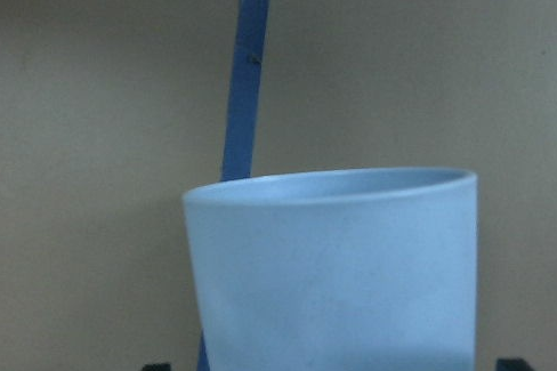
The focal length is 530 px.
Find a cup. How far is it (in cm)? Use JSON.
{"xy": [336, 277], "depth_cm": 12.1}
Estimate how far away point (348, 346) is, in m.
0.122
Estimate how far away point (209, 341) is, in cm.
14.3
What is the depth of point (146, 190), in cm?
17.8
